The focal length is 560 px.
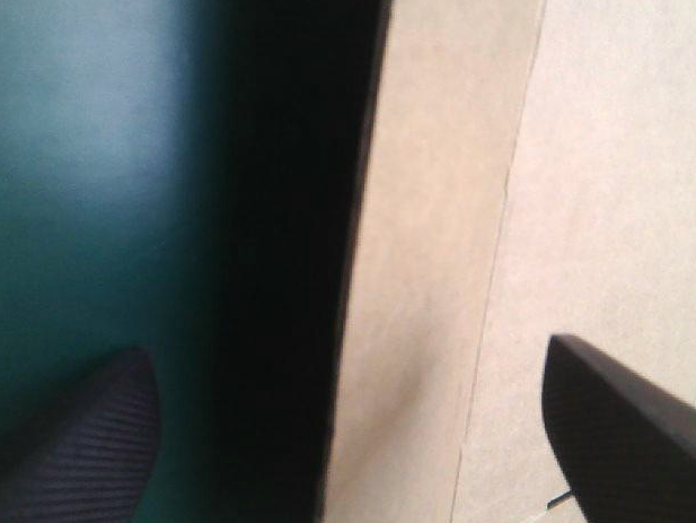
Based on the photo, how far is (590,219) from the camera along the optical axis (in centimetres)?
21.4

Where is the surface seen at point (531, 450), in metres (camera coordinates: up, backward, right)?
(-0.077, -0.236, 0.076)

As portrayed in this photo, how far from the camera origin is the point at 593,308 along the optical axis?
23.3 cm

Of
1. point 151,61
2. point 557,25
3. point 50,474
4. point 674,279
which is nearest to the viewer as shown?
point 50,474

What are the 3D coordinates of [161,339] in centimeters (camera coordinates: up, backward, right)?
(-1.8, -13.0, -4.3)

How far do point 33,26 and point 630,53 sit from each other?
19.0cm

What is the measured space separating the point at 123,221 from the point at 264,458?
0.077 meters

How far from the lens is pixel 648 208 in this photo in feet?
0.769

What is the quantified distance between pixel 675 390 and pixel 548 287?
13.7 cm

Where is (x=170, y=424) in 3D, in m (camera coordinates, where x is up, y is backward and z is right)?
(-0.039, -0.138, -0.043)

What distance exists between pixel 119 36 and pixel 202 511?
0.386ft

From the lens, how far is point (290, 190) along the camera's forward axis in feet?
0.454

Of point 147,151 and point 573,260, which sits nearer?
point 147,151

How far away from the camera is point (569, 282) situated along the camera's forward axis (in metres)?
0.218

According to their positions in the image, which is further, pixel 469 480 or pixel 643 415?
pixel 469 480

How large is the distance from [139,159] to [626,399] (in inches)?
4.00

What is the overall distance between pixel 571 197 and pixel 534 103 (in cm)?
4.3

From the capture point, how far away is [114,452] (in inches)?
4.03

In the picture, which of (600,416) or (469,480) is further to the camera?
(469,480)

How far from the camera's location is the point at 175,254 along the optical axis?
127mm

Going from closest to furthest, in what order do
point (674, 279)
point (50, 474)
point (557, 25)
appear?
point (50, 474) → point (557, 25) → point (674, 279)

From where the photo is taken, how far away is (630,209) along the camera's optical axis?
227mm

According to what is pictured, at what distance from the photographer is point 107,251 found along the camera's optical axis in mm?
118
